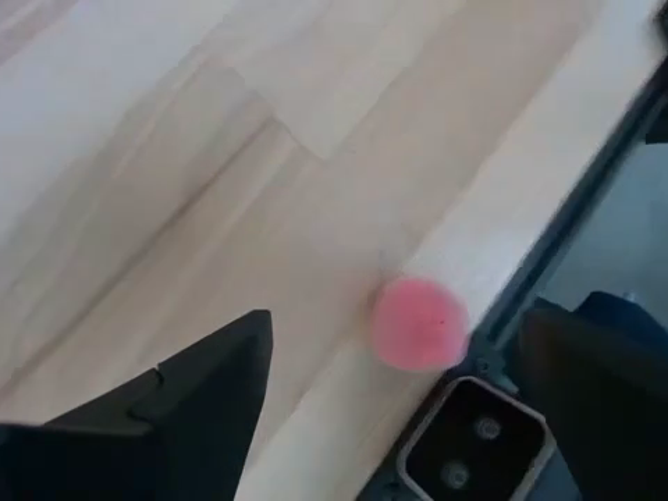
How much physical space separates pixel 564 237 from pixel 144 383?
0.597 ft

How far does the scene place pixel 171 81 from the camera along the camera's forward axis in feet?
0.400

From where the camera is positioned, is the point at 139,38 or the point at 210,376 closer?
the point at 210,376

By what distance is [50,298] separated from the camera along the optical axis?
0.116 meters

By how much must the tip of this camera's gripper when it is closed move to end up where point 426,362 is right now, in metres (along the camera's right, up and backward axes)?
(0.012, -0.014, -0.028)

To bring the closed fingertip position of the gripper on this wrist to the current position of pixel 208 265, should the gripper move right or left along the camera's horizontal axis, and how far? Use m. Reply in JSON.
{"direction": "left", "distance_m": 0.052}

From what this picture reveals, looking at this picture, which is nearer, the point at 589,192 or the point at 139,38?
the point at 139,38

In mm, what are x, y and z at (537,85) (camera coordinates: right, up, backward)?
(83, 67, -177)

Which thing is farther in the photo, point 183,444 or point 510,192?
point 510,192

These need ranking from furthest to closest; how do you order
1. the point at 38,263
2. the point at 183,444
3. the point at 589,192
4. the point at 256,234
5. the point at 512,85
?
the point at 589,192 → the point at 512,85 → the point at 256,234 → the point at 38,263 → the point at 183,444

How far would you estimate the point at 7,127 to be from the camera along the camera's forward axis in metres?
0.109

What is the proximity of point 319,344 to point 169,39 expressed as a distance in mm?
98

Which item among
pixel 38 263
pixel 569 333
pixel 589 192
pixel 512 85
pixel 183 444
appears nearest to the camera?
pixel 183 444

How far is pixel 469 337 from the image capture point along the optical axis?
175 mm

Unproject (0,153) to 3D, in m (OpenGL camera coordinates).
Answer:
(-0.077, 0.022, -0.109)

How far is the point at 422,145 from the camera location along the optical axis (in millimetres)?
157

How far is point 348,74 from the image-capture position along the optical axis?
0.142 meters

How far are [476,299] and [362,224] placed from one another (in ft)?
0.198

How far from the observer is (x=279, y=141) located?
0.135m

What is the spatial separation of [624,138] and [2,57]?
234mm

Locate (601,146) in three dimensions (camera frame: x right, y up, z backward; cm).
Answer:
(12.2, 4.7, -19.8)

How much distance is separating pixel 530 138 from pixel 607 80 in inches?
2.19

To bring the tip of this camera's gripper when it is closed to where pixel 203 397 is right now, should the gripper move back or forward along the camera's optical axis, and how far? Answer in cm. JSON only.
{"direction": "back", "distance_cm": 3.8}

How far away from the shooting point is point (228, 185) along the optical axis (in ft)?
0.429

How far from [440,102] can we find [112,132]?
0.345ft

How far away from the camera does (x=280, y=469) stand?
0.483ft

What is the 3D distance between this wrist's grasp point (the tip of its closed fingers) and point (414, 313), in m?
0.033
